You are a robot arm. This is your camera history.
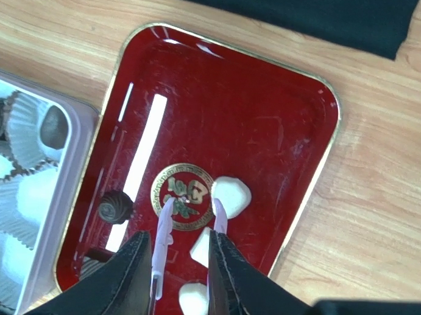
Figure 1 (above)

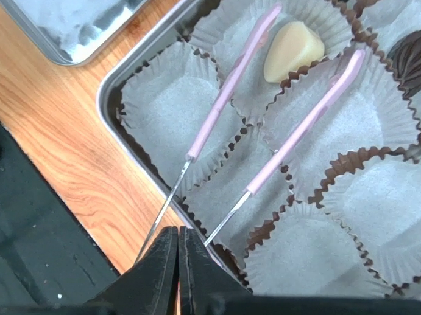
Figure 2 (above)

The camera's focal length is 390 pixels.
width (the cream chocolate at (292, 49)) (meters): 0.023
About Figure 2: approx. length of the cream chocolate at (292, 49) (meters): 0.032
